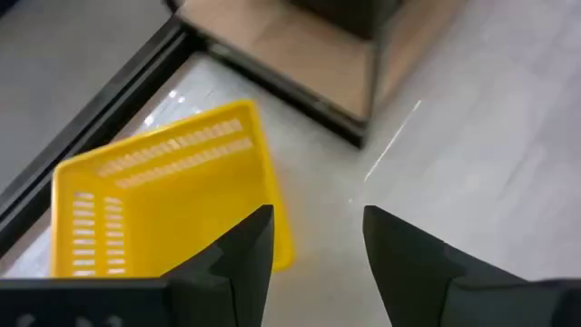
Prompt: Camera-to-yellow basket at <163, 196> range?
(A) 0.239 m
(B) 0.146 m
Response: (A) 0.239 m

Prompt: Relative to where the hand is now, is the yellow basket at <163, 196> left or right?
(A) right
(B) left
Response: (B) left

